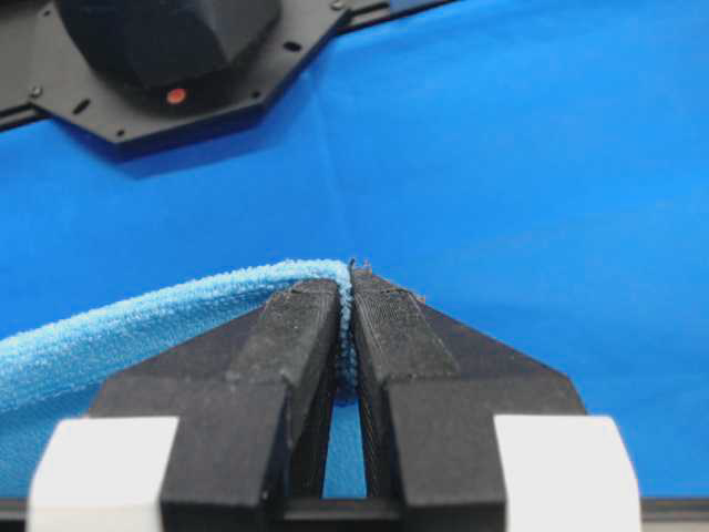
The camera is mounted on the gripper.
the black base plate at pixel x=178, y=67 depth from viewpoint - 33.5 cm
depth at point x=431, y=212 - 28.3 cm
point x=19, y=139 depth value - 34.6 cm
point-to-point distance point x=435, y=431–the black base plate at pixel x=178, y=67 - 29.0 cm
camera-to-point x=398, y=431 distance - 8.0 cm
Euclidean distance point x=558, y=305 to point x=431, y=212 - 6.2 cm
